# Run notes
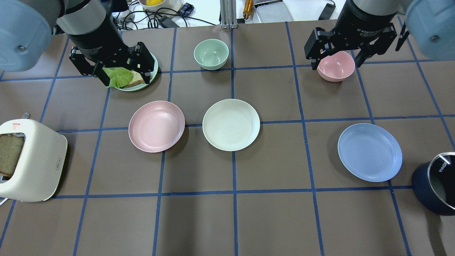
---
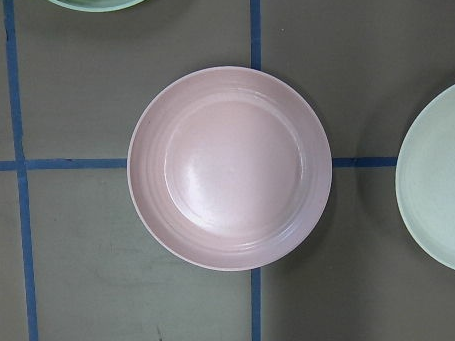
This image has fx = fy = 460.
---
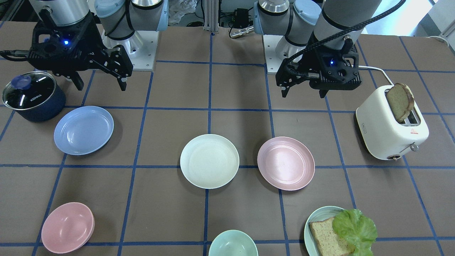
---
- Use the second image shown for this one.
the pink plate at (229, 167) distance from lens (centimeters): 48
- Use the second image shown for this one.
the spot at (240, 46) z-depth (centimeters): 47
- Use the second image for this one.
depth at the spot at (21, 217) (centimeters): 50
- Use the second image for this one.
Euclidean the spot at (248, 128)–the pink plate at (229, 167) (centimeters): 4
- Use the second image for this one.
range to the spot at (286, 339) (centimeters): 49
